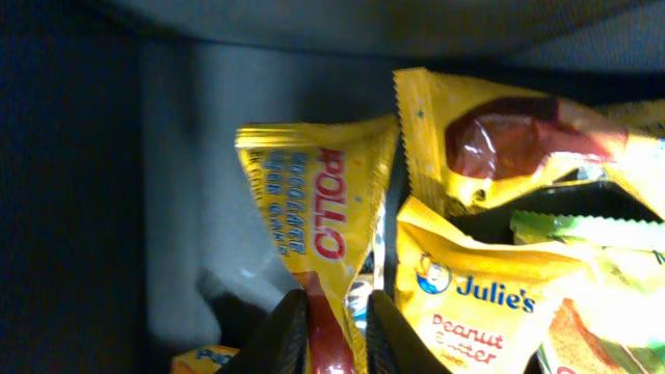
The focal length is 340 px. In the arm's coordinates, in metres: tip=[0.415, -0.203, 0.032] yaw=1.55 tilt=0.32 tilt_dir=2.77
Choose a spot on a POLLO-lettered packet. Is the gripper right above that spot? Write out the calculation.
POLLO-lettered packet: pixel (312, 208)
Where the gripper would land: (331, 307)
Error right in the image: about -0.005 m
Error up in the image: about 0.028 m
Image right, in the arm's axes = (cos(yaw), sin(yaw)) = (cos(1.55), sin(1.55)) = (0.021, 1.000)
Image up, in the arm's axes = (-sin(yaw), cos(yaw)) = (-1.000, 0.021)
Move = error right * image right + error up * image up = -0.005 * (0.021, 1.000) + 0.028 * (-1.000, 0.021) = (-0.028, -0.004) m
New position = tip + move = (0.415, -0.203) + (-0.028, -0.004) = (0.387, -0.207) m
Length of the move = sqrt((-0.028)^2 + (-0.004)^2) = 0.028 m
Lined up (within 0.02 m)? 0.028 >= 0.02, so no
